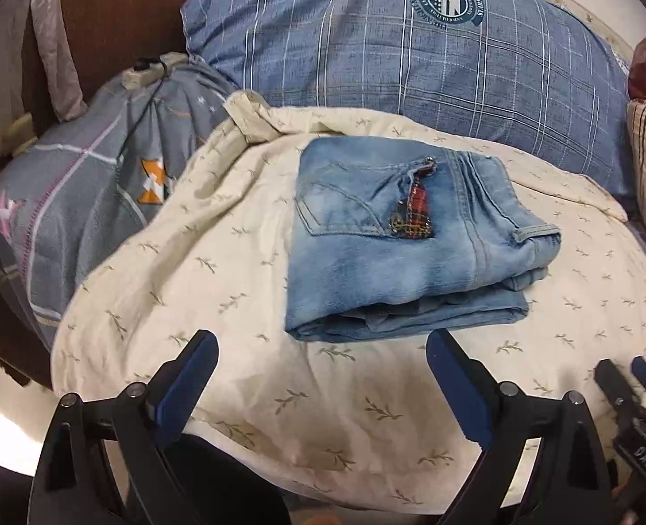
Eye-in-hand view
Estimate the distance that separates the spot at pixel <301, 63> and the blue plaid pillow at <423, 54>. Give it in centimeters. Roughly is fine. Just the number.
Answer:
24
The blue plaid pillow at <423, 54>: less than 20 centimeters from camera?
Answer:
No.
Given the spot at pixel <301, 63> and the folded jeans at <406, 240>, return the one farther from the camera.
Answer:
spot at pixel <301, 63>
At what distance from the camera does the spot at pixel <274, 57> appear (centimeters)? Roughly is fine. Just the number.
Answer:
42
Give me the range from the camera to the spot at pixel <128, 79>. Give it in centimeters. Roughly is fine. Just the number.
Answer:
33
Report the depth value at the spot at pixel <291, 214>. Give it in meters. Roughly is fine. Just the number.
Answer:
0.27
